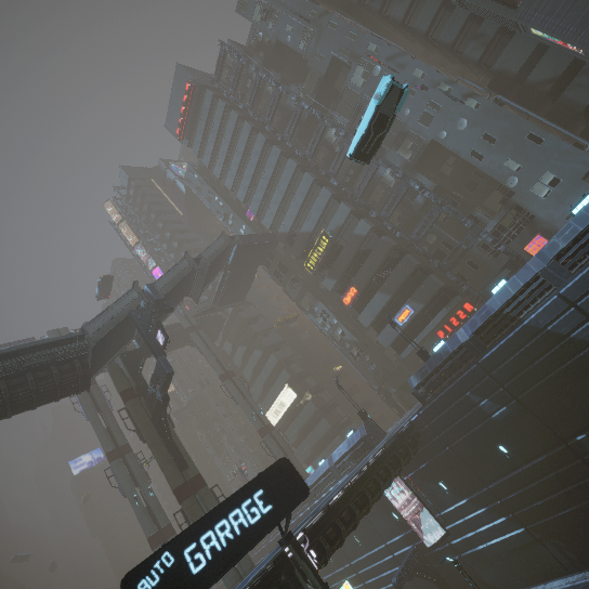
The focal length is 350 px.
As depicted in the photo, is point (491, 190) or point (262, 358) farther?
point (262, 358)

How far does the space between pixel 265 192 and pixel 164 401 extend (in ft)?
94.3

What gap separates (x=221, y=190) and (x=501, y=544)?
5245cm

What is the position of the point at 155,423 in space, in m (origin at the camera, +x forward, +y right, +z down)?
(27.05, -10.90, 10.16)

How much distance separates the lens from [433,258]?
32.7m

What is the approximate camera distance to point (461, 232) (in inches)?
1320

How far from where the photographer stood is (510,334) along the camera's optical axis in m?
19.7

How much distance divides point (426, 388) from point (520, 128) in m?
22.1

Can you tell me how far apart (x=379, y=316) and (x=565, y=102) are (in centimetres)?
2309

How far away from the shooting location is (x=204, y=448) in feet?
259

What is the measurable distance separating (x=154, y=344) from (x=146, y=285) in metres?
5.80

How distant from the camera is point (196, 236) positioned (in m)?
66.8

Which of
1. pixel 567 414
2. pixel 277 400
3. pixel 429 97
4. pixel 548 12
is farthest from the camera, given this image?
pixel 277 400

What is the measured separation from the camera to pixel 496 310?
20.3 meters

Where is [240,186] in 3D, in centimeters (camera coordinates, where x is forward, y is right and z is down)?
(4702, -717, -1441)

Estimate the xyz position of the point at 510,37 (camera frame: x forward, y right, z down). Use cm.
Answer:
(2890, 1782, -2118)

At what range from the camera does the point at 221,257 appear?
133ft

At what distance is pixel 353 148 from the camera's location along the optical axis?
19661 millimetres

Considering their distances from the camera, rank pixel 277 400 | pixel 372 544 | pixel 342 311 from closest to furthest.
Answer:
1. pixel 372 544
2. pixel 342 311
3. pixel 277 400

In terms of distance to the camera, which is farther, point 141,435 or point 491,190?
point 491,190

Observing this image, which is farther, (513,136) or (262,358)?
(262,358)

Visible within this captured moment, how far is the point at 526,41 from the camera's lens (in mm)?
27861

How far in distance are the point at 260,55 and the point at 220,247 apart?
25.5 m
